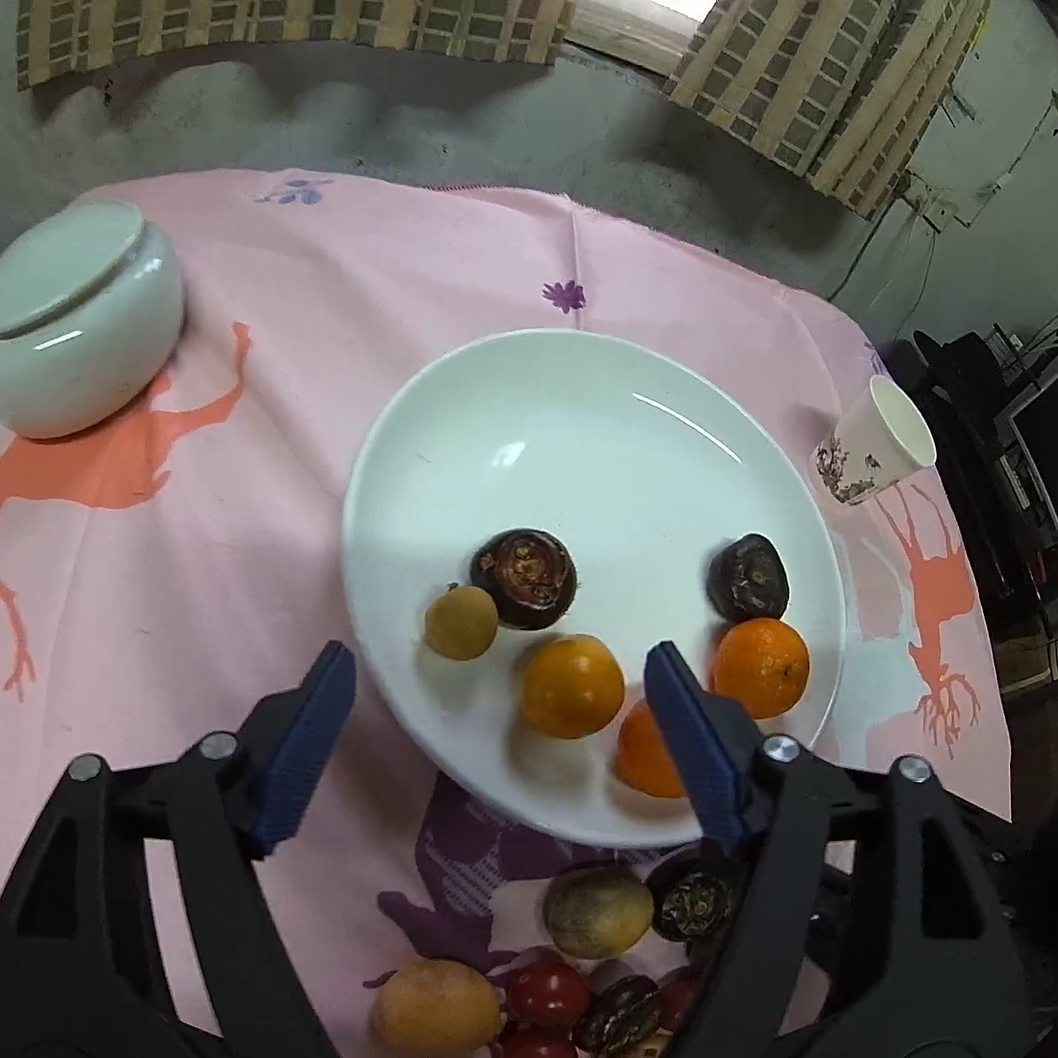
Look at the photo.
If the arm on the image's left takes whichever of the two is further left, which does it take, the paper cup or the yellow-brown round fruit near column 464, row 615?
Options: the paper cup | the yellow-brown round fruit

the yellow-brown round fruit

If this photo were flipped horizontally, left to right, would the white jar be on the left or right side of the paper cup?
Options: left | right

right

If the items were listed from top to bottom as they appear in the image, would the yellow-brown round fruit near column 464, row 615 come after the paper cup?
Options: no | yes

yes

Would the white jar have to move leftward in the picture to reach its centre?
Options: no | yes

no

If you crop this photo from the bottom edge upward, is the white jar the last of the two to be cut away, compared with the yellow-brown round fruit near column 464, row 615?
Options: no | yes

yes

